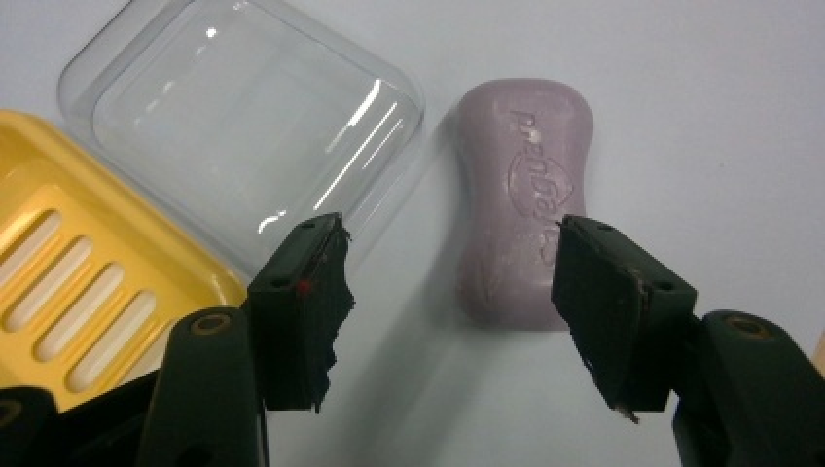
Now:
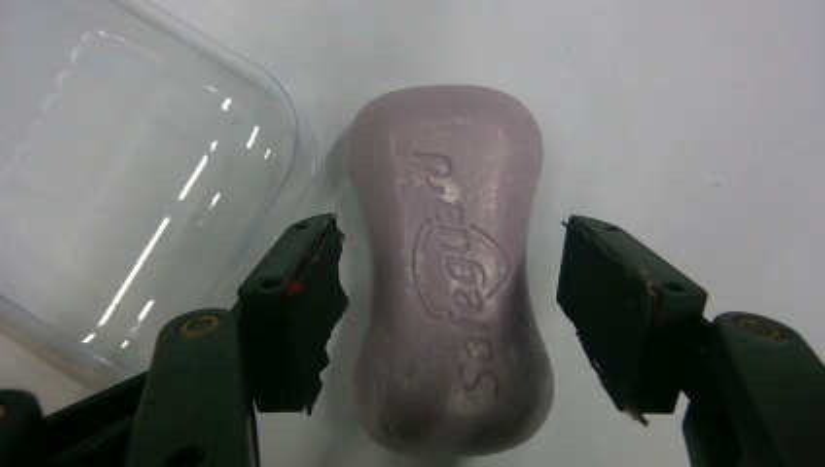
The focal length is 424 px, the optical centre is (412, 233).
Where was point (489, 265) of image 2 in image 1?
[560, 184]
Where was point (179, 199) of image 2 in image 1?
[326, 152]
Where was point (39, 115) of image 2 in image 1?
[235, 94]
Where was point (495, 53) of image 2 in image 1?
[555, 68]
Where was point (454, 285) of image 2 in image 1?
[536, 195]
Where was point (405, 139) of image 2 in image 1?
[504, 103]
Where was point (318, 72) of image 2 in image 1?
[429, 75]
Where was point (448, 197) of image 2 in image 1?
[532, 139]
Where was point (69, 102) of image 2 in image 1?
[255, 86]
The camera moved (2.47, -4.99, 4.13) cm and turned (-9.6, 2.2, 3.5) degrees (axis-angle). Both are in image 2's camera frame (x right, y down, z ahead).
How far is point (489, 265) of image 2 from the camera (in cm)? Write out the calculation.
Match in image 1: (560, 184)
Lens distortion: small
Corrected for the turn = (560, 184) rotated by (9.6, -2.2, -3.5) degrees = (541, 102)
Parallax in y = 102 - 265 = -163 px
Pixels from centre = 102 - 233 = -131 px
Depth = (focal length * move down - pixels from centre * move ahead) / parallax = (424 * (-4.99) - (-131) * 4.13) / (-163) = (-2115.76 - (-541.03)) / (-163) = -1574.73 / (-163) = 9.7 cm
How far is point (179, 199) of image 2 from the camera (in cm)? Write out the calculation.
Match in image 1: (326, 152)
Lens distortion: small
Corrected for the turn = (326, 152) rotated by (9.6, -2.2, -3.5) degrees = (297, 80)
Parallax in y = 80 - 199 = -119 px
Pixels from centre = 80 - 233 = -153 px
Depth = (focal length * move down - pixels from centre * move ahead) / parallax = (424 * (-4.99) - (-153) * 4.13) / (-119) = (-2115.76 - (-631.89)) / (-119) = -1483.87 / (-119) = 12.5 cm
